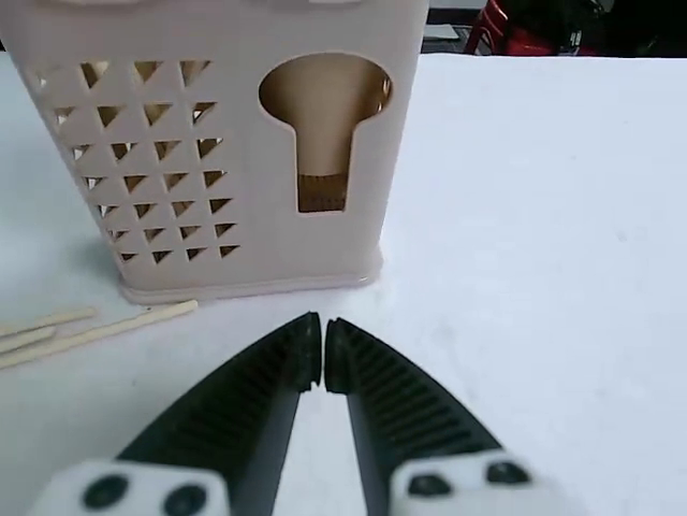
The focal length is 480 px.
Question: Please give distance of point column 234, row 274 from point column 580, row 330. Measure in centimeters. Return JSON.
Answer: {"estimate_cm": 18.5}

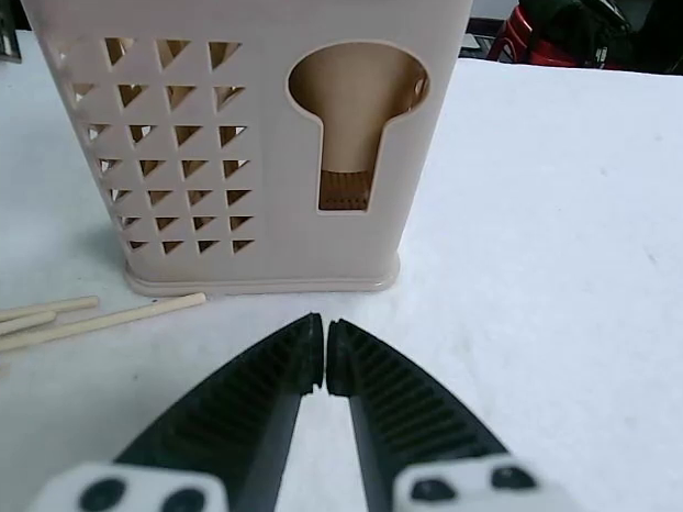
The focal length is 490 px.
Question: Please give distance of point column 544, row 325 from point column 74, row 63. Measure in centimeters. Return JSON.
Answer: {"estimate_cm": 23.4}

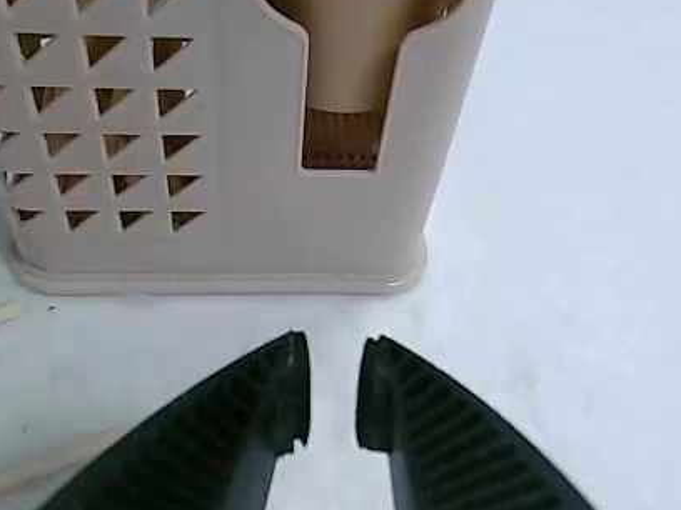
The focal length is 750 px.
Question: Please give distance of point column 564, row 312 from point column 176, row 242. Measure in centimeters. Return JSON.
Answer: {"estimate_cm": 13.5}

